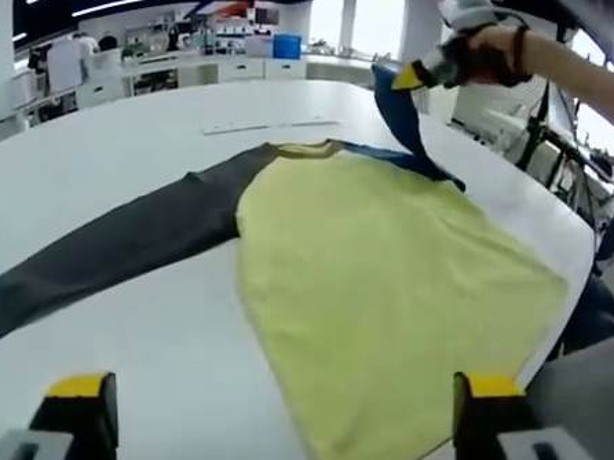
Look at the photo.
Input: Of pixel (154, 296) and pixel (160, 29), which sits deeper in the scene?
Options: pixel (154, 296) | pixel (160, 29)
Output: pixel (160, 29)
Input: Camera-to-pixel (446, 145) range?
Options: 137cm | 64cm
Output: 64cm
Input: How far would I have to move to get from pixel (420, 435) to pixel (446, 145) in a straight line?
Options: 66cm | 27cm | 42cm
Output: 66cm
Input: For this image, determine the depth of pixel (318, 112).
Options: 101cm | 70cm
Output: 70cm
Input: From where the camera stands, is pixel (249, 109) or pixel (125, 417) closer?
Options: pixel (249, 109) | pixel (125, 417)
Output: pixel (125, 417)
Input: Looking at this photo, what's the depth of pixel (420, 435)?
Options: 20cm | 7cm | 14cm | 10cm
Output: 14cm
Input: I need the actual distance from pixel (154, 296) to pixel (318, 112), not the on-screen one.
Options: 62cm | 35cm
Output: 62cm
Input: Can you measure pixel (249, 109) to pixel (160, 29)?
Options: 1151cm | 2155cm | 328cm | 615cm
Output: 615cm
